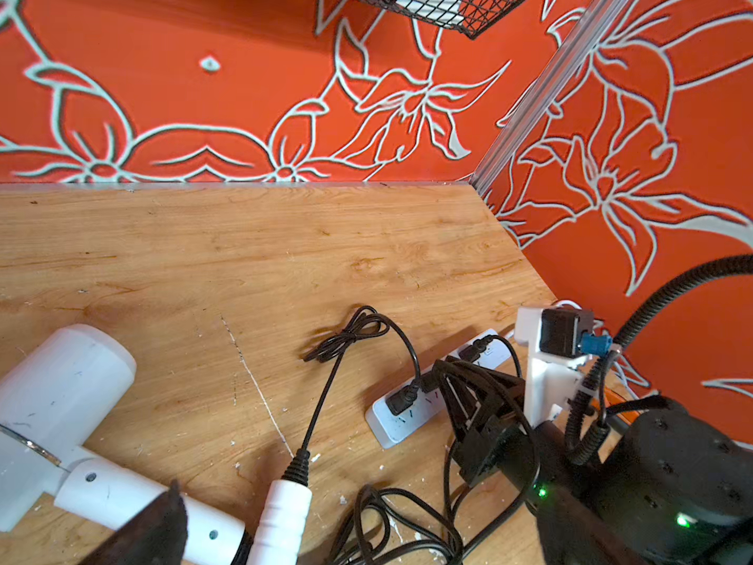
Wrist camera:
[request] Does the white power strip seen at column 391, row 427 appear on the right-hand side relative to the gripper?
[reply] Yep.
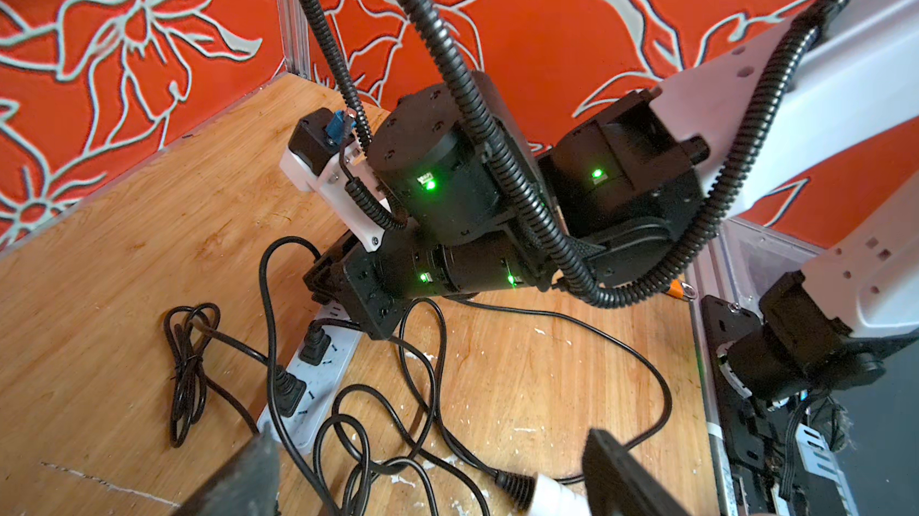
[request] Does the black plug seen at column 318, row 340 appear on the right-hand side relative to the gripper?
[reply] Nope.
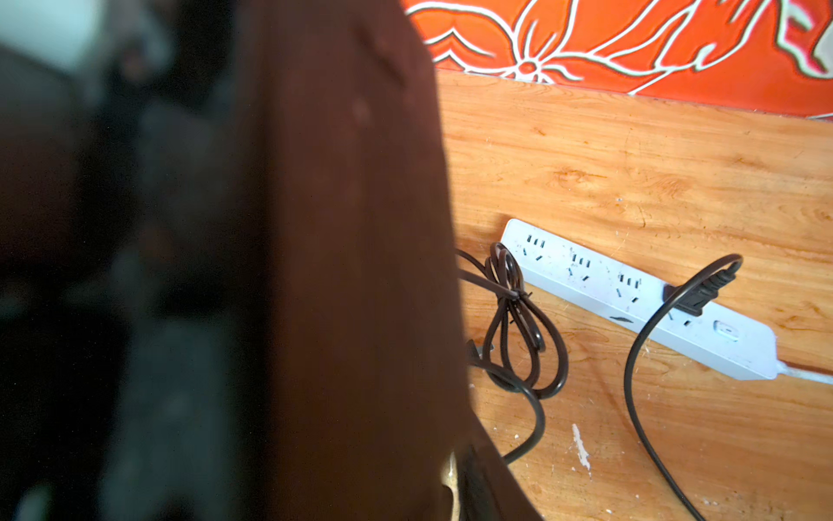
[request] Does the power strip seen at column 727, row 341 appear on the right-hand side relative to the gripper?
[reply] Yep.
